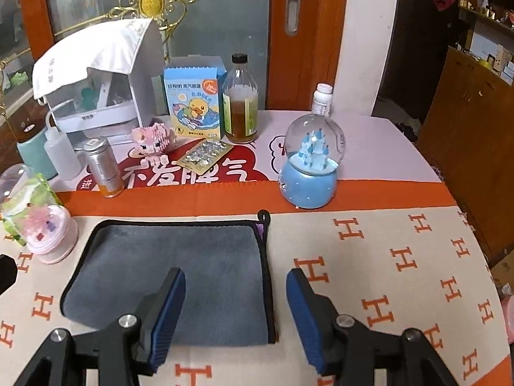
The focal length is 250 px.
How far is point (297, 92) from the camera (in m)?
0.639
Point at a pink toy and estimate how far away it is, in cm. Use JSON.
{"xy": [152, 138], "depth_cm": 45.5}
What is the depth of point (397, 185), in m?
0.452
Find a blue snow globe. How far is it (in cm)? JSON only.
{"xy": [310, 162], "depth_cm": 36.6}
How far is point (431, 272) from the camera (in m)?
0.317
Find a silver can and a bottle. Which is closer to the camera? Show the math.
Silver can: at (104, 168), depth ≈ 39.2 cm
Bottle: at (241, 102), depth ≈ 46.0 cm
Depths: 39.2 < 46.0
Answer: silver can
